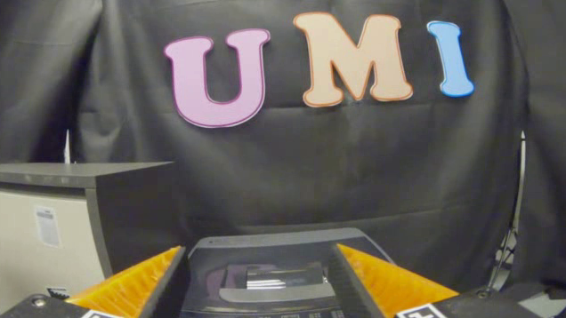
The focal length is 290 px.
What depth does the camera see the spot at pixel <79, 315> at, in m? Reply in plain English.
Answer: The spot at pixel <79, 315> lies at roughly 0.065 m from the camera.
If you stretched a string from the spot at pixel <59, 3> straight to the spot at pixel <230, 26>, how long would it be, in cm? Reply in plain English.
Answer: As the crow flies, the spot at pixel <59, 3> to the spot at pixel <230, 26> is 56.7 cm.
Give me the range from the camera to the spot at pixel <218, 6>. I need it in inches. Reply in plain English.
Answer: The spot at pixel <218, 6> appears at a camera distance of 27.2 in.
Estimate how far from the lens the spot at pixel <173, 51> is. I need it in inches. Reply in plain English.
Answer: Relative to the camera, the spot at pixel <173, 51> sits at a depth of 27.2 in.
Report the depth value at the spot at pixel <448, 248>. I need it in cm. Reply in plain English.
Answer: In this image, the depth of the spot at pixel <448, 248> is roughly 77.0 cm.
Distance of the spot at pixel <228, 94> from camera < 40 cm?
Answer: no
